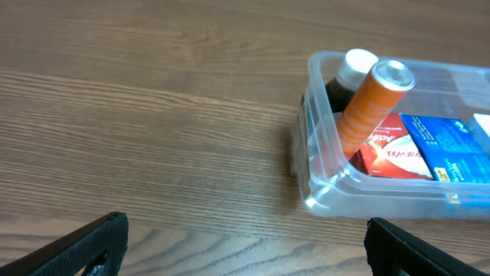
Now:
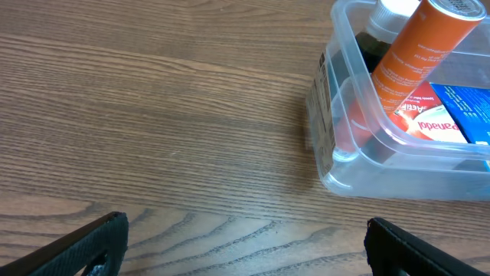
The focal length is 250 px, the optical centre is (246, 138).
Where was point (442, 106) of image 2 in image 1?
[408, 136]
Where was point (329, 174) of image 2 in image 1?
[309, 198]
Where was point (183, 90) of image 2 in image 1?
[184, 122]
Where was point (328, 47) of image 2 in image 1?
[307, 90]
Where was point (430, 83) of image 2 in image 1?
[400, 114]
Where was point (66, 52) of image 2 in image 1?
[82, 89]
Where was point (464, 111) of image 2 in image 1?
[427, 140]
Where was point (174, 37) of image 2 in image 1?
[176, 72]
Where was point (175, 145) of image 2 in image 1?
[178, 172]
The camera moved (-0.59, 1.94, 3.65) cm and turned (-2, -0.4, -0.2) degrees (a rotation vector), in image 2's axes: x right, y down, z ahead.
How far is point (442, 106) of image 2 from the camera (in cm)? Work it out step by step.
Match in image 1: (408, 136)
Lens distortion: small
Corrected for the turn = (408, 136) rotated by (2, 0.4, 0.2) degrees = (411, 128)
Shift in x = 411 - 442 = -31 px
Pixels from centre = 411 - 246 = 165 px
Depth = (focal length * move right - pixels from centre * move ahead) / shift = (250 * (-0.59) - 165 * 3.65) / (-31) = (-147.5 - 602.25) / (-31) = -749.75 / (-31) = 24.2 cm
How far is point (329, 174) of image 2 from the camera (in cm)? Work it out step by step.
Match in image 1: (309, 198)
Lens distortion: small
Corrected for the turn = (309, 198) rotated by (2, 0.4, 0.2) degrees = (310, 189)
Shift in x = 310 - 329 = -19 px
Pixels from centre = 310 - 246 = 64 px
Depth = (focal length * move right - pixels from centre * move ahead) / shift = (250 * (-0.59) - 64 * 3.65) / (-19) = (-147.5 - 233.6) / (-19) = -381.1 / (-19) = 20.1 cm
